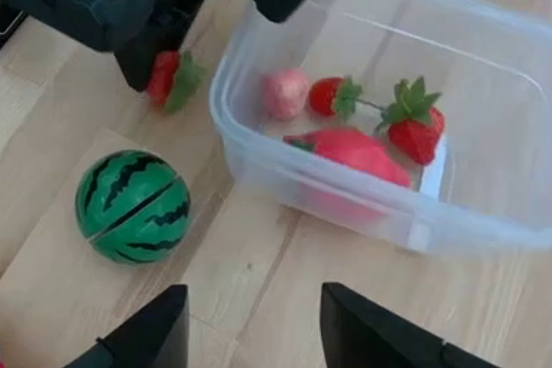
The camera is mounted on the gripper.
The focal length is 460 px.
Judging by true size rather than image size, which is smaller: the pink ball at (287, 84) or the striped watermelon ball at (131, 201)?
Options: the striped watermelon ball | the pink ball
the pink ball

Picture-wise, does getting the striped watermelon ball at (131, 201) to the small strawberry at (335, 93) require moving it down or up?
Options: up | down
up

To reach the striped watermelon ball at (131, 201), which way would the small strawberry at (335, 93) need to slide across the image, right or left?
Options: left | right
left

The small strawberry at (335, 93) narrower than 4 centimeters?
Options: Yes | No
Yes

Direction check: does moving the pink ball at (287, 84) to the striped watermelon ball at (131, 201) mean going left or right in the image?
Options: left | right
left

To head to the pink ball at (287, 84), should the striped watermelon ball at (131, 201) move down or up in the image?
Options: down | up
up

